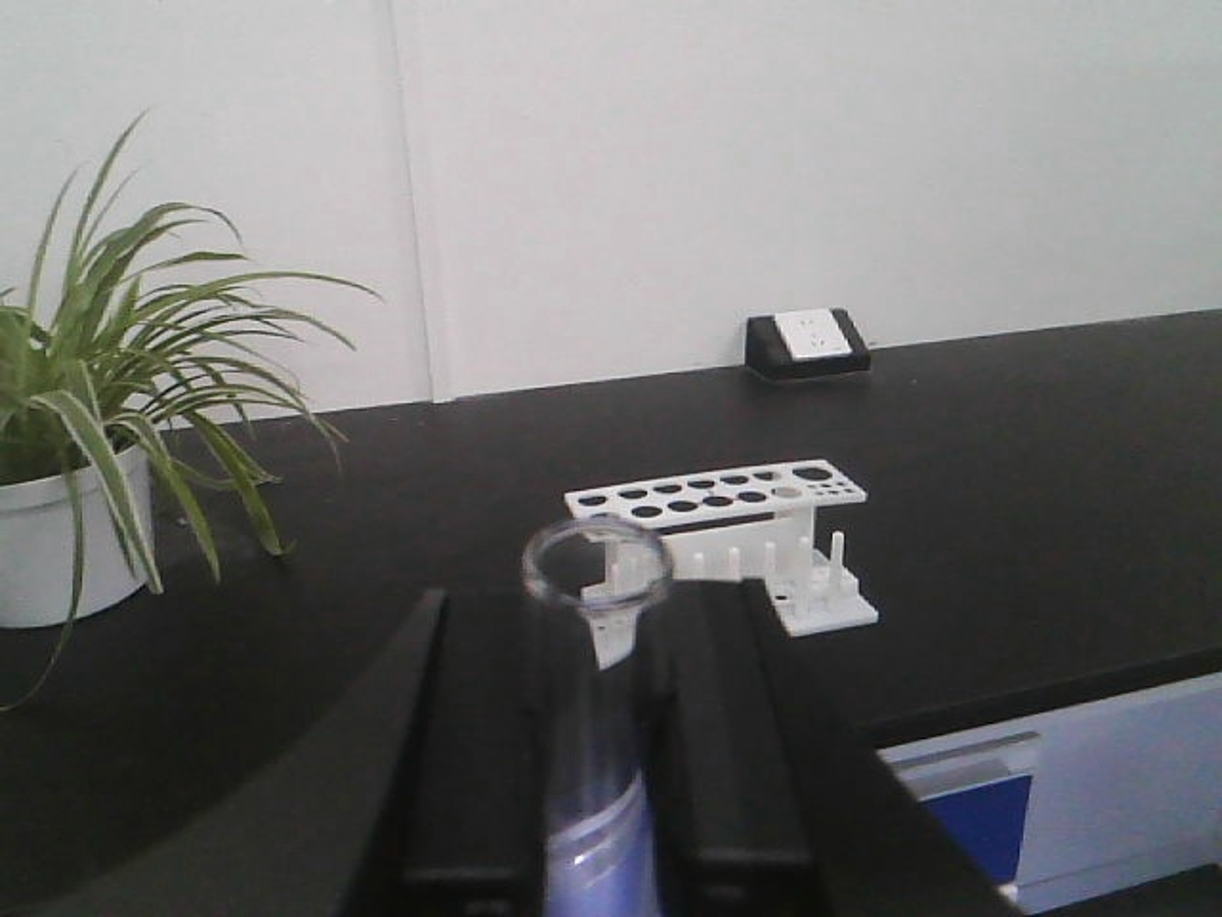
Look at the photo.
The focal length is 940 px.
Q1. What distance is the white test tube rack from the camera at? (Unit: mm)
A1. 720

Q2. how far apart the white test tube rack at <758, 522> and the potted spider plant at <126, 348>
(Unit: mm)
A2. 514

